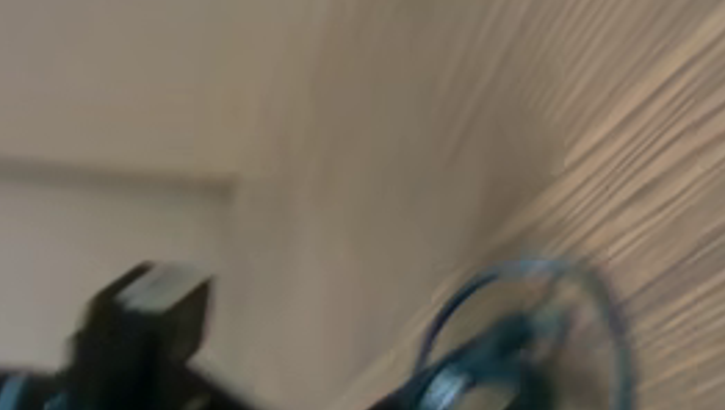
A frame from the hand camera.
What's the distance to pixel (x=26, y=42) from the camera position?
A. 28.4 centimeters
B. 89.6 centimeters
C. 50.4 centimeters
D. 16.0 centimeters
B

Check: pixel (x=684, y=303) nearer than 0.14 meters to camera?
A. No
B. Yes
A

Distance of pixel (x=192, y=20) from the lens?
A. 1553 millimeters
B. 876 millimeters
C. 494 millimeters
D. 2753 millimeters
B

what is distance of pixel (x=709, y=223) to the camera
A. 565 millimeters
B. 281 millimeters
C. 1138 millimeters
B

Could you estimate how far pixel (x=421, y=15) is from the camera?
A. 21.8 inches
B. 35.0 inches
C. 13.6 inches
A

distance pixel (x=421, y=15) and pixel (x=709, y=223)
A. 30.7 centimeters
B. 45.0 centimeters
A

